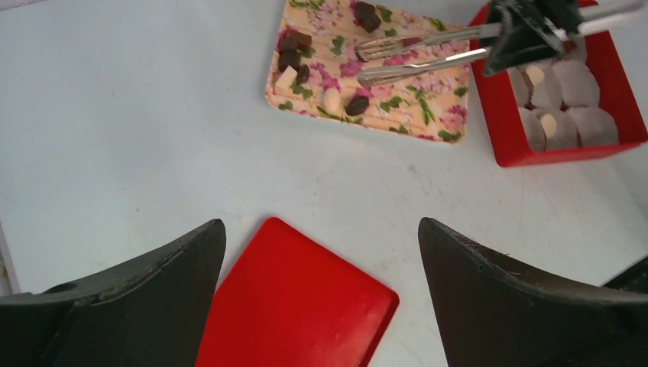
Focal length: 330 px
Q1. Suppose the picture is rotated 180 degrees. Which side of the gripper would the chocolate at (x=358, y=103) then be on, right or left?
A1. Left

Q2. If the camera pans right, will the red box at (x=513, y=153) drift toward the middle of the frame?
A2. Yes

